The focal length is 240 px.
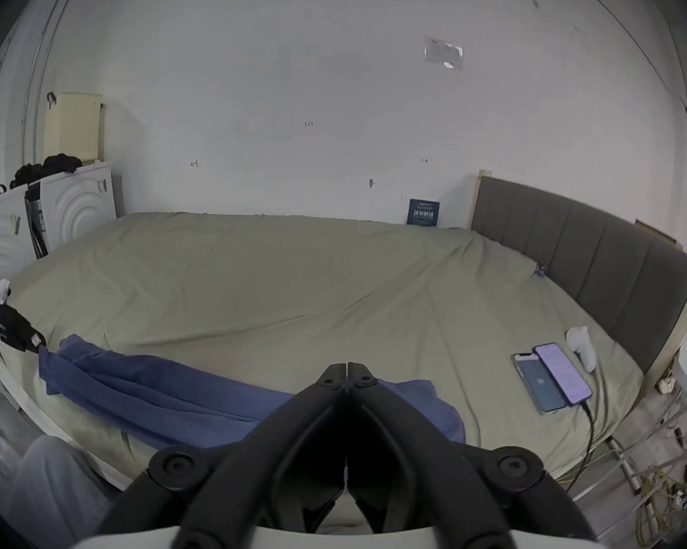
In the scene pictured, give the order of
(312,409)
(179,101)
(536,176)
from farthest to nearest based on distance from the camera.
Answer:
(536,176) → (179,101) → (312,409)

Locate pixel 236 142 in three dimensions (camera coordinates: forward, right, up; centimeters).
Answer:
(106.2, -55.9, 67.8)

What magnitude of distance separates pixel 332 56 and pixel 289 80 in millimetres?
254

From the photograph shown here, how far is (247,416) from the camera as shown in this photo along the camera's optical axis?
26.0 cm

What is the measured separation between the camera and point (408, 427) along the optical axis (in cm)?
6.3

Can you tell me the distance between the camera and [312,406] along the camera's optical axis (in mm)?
76

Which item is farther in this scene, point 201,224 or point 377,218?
point 377,218

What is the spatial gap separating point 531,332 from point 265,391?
21.76 inches

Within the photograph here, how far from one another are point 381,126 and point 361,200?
40.4 centimetres

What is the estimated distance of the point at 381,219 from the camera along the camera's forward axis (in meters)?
1.28

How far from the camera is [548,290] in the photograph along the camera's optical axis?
566mm

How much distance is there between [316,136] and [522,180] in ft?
4.12

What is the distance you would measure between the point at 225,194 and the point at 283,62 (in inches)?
30.17

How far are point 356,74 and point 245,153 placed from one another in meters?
0.69

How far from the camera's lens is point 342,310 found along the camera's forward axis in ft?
1.62

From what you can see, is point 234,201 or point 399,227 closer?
point 399,227

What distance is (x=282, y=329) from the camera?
42.5 cm

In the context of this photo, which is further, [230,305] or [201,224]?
[201,224]

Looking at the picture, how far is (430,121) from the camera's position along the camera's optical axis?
3.433 ft

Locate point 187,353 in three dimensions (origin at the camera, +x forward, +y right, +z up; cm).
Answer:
(33.7, -25.6, -13.2)

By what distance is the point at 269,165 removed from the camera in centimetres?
113.0

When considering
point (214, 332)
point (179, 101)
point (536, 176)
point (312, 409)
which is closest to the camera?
point (312, 409)

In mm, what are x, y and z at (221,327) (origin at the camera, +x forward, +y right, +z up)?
(404, -222, -99)
